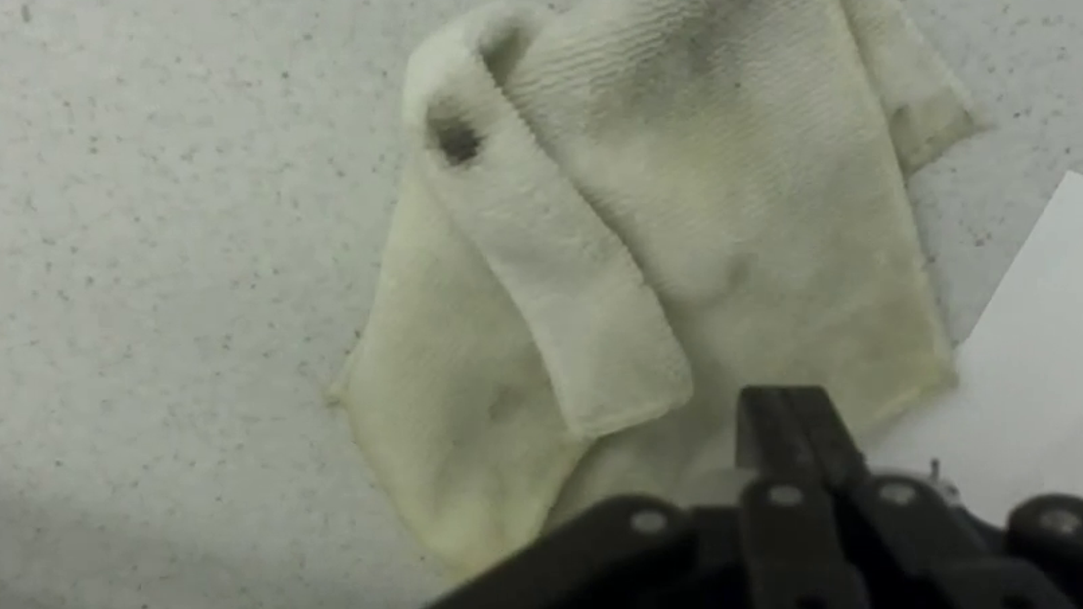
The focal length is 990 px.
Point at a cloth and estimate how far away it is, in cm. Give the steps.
Location: (655, 248)
Edge pixels: (346, 370), (936, 58)
Size in pixels = √((936 − 346)² + (370 − 58)²) = 667 px
True size ≈ 18.2 cm
Distance from the camera = focal length × true size ÷ size in pixels = 990 × 18.2 ÷ 667 = 27.0 cm
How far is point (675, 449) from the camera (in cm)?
29.7
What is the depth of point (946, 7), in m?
0.24
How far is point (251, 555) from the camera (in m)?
0.32
